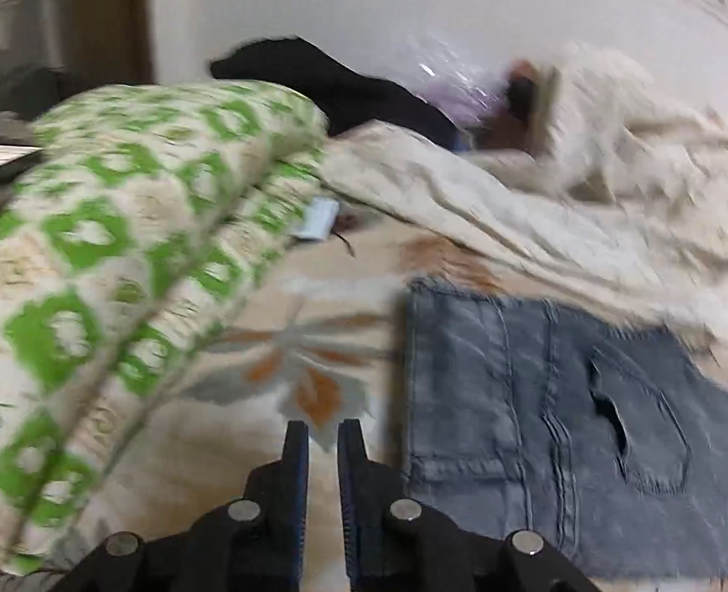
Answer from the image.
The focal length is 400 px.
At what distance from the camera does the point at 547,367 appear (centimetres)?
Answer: approx. 25.9 cm
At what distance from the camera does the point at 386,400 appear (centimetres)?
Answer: approx. 27.6 cm
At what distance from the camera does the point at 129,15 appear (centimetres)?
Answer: approx. 64.0 cm
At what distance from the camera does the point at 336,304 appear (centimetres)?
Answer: approx. 34.5 cm
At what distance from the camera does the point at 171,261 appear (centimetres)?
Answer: approx. 21.4 cm
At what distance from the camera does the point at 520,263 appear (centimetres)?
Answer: approx. 41.7 cm
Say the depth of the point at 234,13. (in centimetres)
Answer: approx. 72.9 cm
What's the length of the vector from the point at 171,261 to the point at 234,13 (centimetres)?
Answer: approx. 84.4 cm
